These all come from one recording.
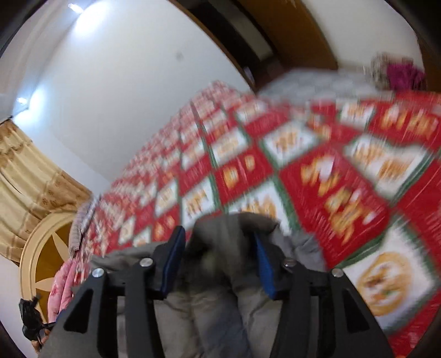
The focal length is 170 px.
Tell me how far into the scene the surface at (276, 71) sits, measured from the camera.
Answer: 210.8 centimetres
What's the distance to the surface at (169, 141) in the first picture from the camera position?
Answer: 70.0 centimetres
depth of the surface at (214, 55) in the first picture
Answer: 153.0 centimetres
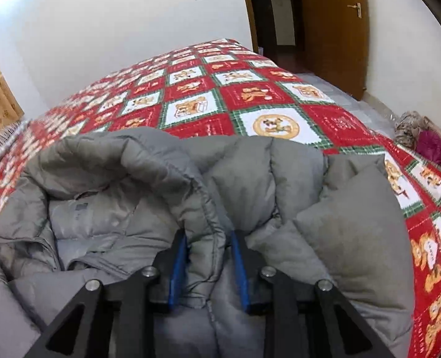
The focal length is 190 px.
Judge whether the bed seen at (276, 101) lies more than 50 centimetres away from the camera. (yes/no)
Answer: no
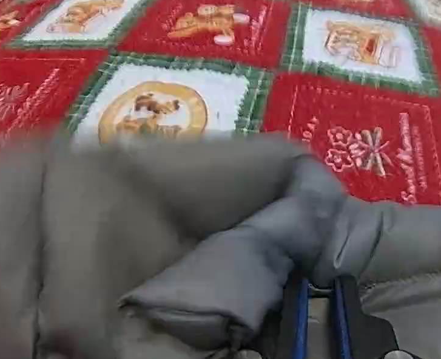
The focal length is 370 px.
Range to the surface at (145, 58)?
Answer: 19.8 centimetres
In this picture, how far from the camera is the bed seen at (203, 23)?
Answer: 22.2 centimetres
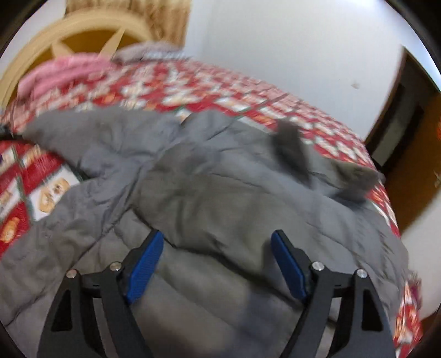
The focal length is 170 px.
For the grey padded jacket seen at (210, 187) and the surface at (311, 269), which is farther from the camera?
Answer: the grey padded jacket seen at (210, 187)
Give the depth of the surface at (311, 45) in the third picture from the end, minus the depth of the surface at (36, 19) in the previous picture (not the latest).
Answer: 151.0 centimetres
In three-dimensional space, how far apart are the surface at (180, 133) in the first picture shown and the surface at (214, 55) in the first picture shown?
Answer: 158.3 centimetres
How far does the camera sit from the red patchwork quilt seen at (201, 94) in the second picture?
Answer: 26.9 centimetres
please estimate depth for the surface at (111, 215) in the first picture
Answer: 67.6 centimetres
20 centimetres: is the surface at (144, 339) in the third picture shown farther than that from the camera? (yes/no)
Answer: no
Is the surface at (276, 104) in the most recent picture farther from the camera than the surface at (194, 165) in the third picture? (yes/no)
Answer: yes
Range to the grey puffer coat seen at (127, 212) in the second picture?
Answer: 12.6 centimetres
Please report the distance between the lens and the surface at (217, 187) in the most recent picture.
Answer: 14.6 centimetres
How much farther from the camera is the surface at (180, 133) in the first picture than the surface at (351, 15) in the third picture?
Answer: 41.7 centimetres
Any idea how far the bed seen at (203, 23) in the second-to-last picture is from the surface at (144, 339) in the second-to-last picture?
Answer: 18.6 centimetres
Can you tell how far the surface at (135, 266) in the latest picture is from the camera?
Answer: 7.1 centimetres
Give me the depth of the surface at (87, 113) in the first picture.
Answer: 150.7 centimetres
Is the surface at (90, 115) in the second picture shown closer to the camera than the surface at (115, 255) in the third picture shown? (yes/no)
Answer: no
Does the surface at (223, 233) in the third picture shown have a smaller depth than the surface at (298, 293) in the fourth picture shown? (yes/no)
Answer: no
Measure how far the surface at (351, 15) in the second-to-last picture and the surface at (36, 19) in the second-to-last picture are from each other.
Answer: 23.4 centimetres
